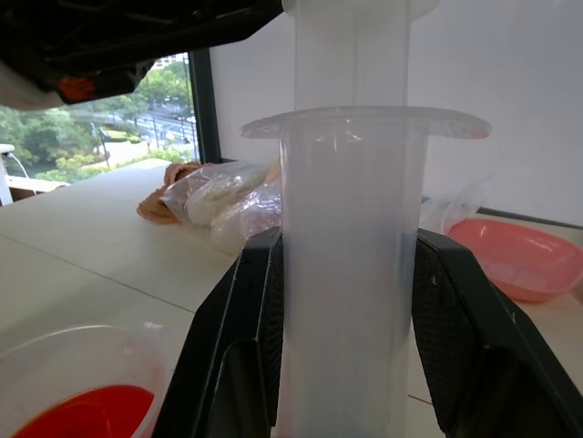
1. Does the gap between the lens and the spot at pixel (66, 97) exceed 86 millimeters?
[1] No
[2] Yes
2
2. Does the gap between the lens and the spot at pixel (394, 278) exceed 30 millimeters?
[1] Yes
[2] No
1
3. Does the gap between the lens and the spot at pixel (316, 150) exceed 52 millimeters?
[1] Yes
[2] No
1
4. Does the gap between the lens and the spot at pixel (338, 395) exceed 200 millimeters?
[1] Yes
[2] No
2
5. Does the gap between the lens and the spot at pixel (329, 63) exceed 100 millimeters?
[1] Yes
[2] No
2
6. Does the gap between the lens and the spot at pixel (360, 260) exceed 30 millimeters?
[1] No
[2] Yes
2
